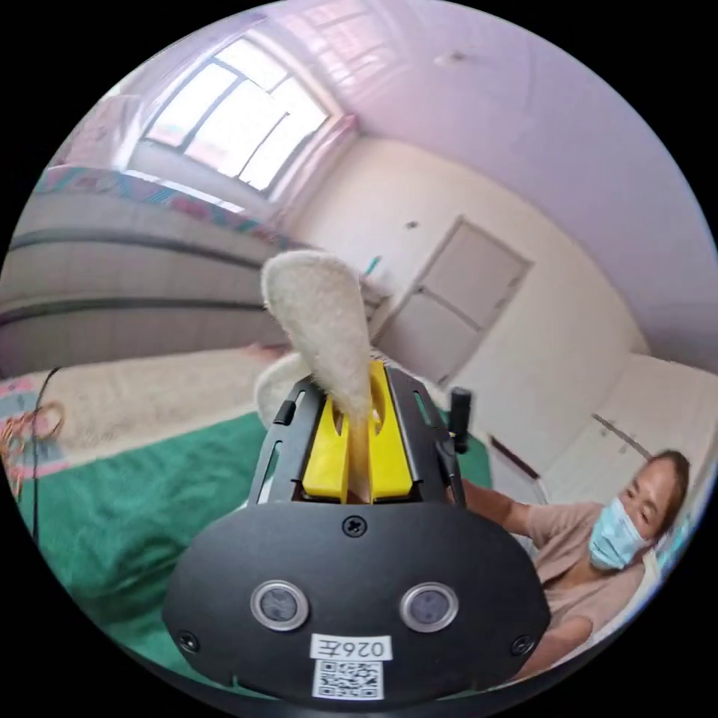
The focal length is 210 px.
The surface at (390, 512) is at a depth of 48 millimetres.
